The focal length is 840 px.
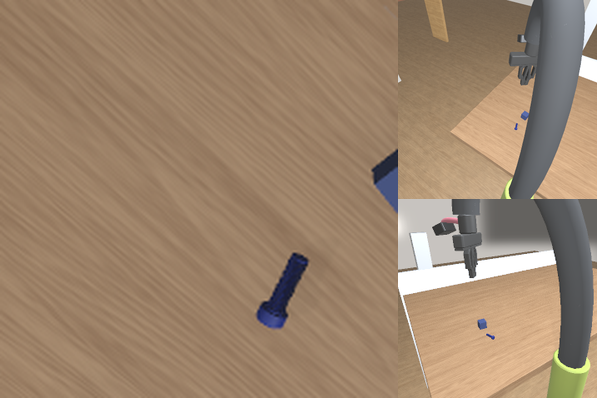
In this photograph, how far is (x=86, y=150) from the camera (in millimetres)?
338

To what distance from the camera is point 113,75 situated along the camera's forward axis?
32.9 centimetres

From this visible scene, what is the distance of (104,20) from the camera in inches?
12.77

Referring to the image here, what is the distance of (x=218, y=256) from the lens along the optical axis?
341 millimetres

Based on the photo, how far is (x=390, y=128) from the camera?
0.317 metres
